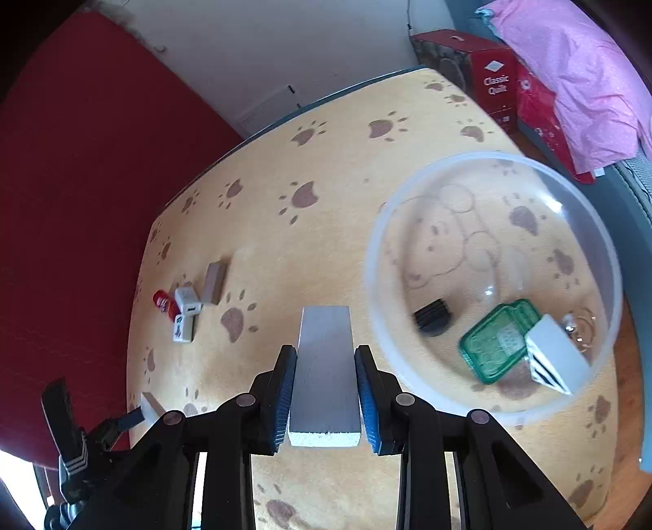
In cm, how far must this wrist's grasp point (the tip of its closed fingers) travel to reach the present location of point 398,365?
6.0

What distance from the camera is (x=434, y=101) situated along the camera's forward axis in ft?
0.864

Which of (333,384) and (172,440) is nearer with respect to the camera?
(172,440)

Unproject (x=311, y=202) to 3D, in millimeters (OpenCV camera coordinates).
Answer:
(-20, -103, 291)

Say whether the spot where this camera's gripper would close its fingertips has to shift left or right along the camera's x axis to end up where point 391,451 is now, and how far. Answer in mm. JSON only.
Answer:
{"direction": "right", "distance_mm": 19}

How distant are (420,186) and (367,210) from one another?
0.204ft

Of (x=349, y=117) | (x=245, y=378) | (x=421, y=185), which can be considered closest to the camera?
(x=421, y=185)

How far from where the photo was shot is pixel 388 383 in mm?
89

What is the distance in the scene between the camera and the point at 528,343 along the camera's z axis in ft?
0.409

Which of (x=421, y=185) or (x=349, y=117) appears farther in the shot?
(x=349, y=117)

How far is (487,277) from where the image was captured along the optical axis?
0.178 m

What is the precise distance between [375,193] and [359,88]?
27.4cm

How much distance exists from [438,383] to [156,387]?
16.97 inches

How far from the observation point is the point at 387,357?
168mm

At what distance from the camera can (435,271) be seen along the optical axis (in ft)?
0.661

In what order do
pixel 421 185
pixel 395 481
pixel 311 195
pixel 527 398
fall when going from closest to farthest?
1. pixel 527 398
2. pixel 395 481
3. pixel 421 185
4. pixel 311 195

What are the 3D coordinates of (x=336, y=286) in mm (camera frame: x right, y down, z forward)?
(9, -1, 240)

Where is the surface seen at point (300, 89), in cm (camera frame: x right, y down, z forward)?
(-15.8, -117.9, 115.0)

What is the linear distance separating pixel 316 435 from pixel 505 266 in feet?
0.633

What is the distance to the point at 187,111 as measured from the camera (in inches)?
35.05

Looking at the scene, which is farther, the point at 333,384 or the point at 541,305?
the point at 541,305

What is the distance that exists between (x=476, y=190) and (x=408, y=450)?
0.238 m

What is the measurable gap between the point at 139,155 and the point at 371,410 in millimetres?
981

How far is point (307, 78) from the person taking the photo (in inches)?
42.71

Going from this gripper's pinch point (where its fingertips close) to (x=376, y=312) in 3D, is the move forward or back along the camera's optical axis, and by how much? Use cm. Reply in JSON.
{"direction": "forward", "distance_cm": 5.2}

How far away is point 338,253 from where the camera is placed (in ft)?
0.825

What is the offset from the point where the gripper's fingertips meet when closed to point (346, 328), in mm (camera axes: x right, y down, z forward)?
(9, -14, 5)
